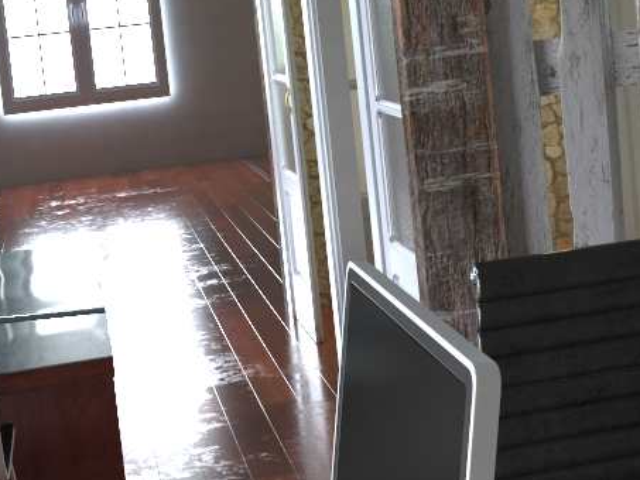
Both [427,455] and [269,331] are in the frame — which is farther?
[269,331]

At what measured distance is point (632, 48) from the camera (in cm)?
265

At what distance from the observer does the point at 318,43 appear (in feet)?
15.6

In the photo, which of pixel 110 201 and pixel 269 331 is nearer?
pixel 269 331

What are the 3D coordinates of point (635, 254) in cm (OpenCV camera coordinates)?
(58, 3, 234)

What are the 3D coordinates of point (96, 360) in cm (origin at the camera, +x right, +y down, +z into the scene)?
(-58, 31, 330)

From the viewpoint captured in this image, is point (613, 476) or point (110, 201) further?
point (110, 201)

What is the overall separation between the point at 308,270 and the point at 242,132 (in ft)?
22.6

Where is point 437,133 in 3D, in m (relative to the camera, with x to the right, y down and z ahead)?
(0.24, -0.22, 2.52)

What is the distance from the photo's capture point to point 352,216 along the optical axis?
16.0ft

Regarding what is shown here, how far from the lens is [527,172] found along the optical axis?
103 inches

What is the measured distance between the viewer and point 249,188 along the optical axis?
10.3 meters

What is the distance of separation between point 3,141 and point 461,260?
990cm

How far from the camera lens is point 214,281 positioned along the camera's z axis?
7.04 m

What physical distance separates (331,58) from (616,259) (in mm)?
2583

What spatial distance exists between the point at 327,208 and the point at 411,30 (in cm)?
243

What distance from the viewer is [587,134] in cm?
264

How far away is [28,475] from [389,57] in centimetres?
163

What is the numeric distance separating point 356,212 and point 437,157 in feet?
7.72

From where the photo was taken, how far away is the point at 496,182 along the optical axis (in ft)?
8.43

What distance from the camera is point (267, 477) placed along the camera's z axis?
164 inches

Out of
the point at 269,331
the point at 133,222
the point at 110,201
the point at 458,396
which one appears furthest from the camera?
the point at 110,201

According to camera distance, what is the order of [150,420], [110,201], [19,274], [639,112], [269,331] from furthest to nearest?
[110,201], [269,331], [639,112], [150,420], [19,274]
